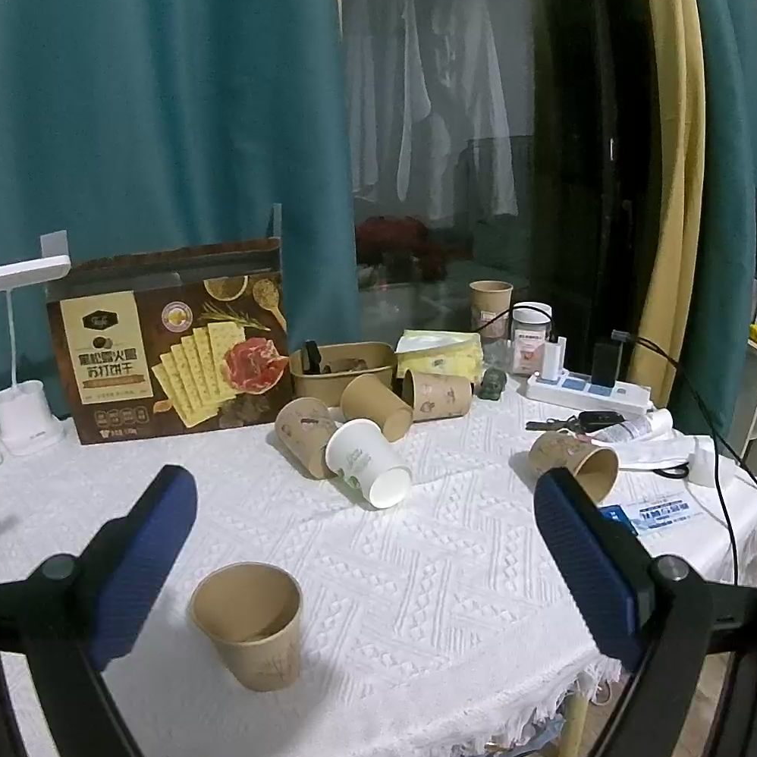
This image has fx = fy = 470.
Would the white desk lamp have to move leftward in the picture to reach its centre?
no

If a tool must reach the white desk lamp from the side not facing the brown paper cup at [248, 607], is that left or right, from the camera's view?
left

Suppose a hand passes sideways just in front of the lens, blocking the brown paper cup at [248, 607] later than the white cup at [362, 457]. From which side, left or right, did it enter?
right

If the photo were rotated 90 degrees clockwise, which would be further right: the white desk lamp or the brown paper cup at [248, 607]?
the white desk lamp

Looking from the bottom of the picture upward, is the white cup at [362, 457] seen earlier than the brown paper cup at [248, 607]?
no

